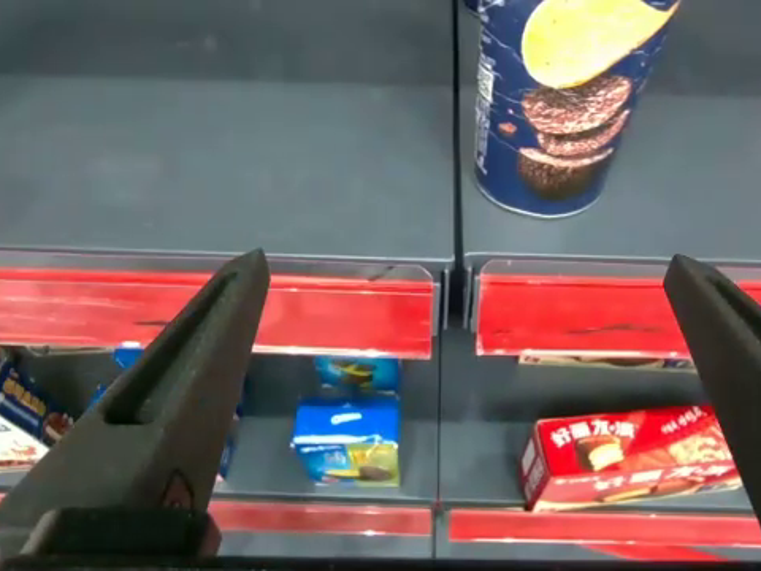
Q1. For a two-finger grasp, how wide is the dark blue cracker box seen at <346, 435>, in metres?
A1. 0.096 m wide.

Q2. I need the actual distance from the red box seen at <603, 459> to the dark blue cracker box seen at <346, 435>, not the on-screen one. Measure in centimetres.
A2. Best guess: 24.5 cm.

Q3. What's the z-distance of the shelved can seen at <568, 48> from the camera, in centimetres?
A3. Around 19.8 cm.

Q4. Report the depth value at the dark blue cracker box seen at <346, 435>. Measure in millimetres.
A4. About 476 mm.

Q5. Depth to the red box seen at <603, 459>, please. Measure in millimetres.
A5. It's roughly 492 mm from the lens.

